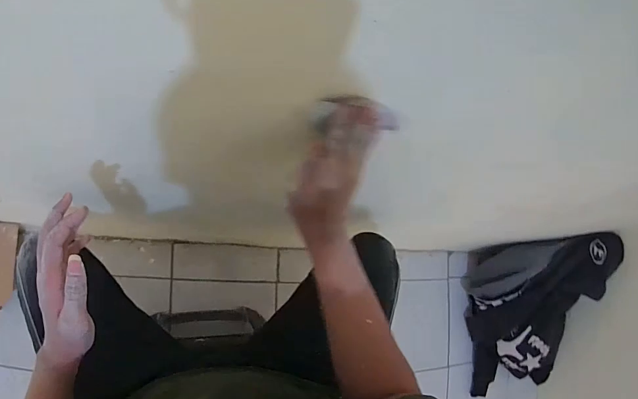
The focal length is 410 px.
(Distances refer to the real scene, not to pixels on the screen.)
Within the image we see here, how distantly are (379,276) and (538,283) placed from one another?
2.221 feet

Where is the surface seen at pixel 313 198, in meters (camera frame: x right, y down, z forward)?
(-0.006, -0.001, 0.459)

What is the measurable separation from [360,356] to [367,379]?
0.092 feet

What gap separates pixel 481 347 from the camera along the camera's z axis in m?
1.189

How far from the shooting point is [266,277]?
3.720 ft

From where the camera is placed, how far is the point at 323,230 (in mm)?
468

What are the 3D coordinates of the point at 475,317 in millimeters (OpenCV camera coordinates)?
(520, 361, 1193)

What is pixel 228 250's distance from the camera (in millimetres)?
1104

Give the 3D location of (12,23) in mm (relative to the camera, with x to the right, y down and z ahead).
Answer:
(-1382, -875, 1372)

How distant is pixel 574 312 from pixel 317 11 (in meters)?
1.346

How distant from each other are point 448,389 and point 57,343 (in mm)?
1237

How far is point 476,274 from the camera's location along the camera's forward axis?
4.133ft

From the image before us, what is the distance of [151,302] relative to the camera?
40.22 inches

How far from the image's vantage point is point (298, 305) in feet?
2.301

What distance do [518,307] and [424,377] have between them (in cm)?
38.9

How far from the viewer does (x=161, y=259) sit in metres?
1.059

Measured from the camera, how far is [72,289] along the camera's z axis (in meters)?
0.316
